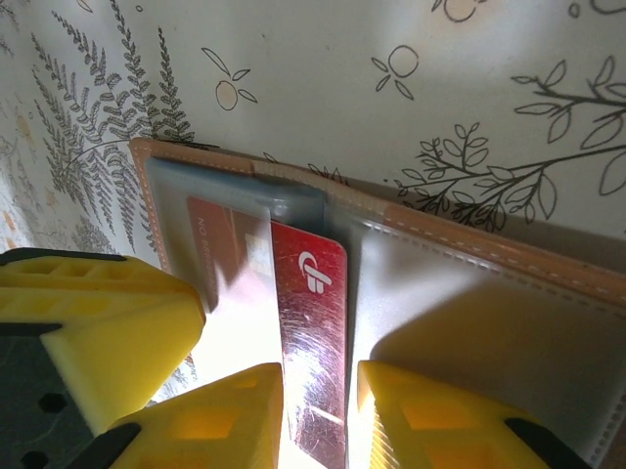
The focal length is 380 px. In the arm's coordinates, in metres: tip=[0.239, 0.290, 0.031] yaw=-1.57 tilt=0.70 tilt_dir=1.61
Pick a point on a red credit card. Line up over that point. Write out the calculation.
Red credit card: pixel (313, 313)
Where the gripper would land: (340, 360)
Offset right in the image ≈ -0.007 m
Offset up in the image ≈ 0.012 m
Image right, in the arm's axes = (cos(yaw), sin(yaw)) = (cos(-1.57), sin(-1.57)) = (0.001, -1.000)
Image up, in the arm's axes = (-sin(yaw), cos(yaw)) = (1.000, 0.001)
Move = offset right × image right + offset up × image up = -0.007 × (0.001, -1.000) + 0.012 × (1.000, 0.001) = (0.012, 0.007) m
Target = tip + move = (0.239, 0.290) + (0.012, 0.007) = (0.251, 0.297) m
Length of the move = √(0.012² + 0.007²) = 0.014 m
Already lined up (within 0.02 m)? 0.014 < 0.02, so yes
